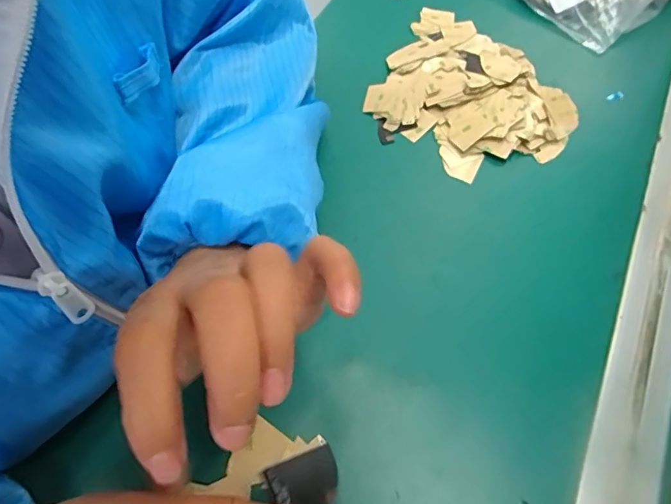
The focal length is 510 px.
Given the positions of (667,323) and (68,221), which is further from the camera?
(667,323)

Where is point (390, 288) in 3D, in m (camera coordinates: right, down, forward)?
(0.036, 0.023, 0.333)

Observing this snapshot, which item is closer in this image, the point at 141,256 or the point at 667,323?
the point at 141,256

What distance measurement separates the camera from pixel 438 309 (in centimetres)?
32.7

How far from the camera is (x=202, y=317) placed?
0.16 meters

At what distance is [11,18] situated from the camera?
0.467 feet

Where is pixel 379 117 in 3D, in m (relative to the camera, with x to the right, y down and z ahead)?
(0.034, -0.104, 0.391)

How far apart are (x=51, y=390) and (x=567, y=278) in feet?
0.98

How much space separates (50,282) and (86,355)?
66 millimetres

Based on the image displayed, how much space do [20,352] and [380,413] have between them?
0.19 meters

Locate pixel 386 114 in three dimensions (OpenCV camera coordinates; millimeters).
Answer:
(39, -106, 389)

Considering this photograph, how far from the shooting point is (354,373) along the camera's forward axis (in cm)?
31.4

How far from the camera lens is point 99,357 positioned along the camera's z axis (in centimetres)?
25.3

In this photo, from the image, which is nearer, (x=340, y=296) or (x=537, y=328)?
(x=340, y=296)

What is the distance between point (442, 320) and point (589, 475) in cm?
11.0

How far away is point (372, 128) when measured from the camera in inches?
15.28

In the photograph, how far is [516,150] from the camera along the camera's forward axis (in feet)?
1.22

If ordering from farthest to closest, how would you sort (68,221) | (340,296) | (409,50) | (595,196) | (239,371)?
(409,50)
(595,196)
(68,221)
(340,296)
(239,371)

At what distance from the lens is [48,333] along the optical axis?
21.4 cm

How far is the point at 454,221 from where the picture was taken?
351 mm

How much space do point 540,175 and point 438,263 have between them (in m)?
0.11

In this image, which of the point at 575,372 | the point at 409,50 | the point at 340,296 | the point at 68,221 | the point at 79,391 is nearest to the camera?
the point at 340,296
